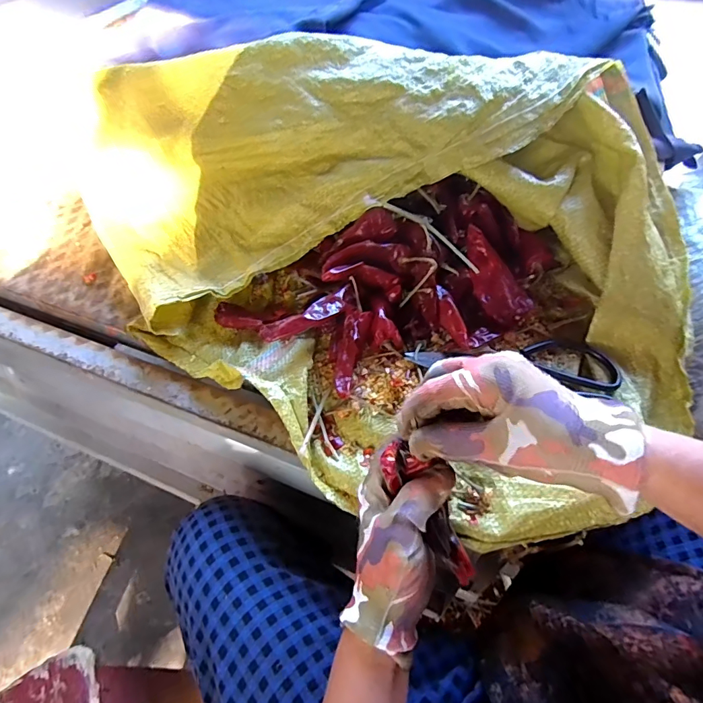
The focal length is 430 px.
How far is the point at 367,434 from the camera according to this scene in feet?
1.267

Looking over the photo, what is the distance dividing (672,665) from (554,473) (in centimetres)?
15.6

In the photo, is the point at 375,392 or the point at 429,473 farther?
the point at 375,392

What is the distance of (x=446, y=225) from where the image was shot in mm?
412

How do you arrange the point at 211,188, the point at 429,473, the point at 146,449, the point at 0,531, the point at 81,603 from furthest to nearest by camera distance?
the point at 0,531
the point at 81,603
the point at 146,449
the point at 211,188
the point at 429,473

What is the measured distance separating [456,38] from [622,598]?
0.643 meters

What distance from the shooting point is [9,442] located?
3.522ft

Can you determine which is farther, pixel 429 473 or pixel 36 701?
pixel 36 701

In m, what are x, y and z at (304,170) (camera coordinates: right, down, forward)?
(-0.048, -0.188, 0.443)

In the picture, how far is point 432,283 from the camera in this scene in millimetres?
402

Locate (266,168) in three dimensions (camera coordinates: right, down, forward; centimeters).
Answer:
(-9.0, -19.4, 45.2)

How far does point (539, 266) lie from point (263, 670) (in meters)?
0.437

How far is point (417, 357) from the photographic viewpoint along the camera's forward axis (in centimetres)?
40.4

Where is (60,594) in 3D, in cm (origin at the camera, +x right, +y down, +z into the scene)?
(-58.8, 49.0, 86.4)

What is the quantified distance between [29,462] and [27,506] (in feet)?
0.377

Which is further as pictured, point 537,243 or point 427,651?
point 537,243

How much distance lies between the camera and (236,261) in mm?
461

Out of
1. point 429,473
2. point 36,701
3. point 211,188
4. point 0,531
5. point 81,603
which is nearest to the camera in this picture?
point 429,473

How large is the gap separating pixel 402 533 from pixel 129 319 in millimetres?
393

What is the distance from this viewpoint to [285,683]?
13.04 inches

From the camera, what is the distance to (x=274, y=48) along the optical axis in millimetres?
420

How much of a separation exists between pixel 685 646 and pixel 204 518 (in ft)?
1.244

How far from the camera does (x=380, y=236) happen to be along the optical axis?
422mm
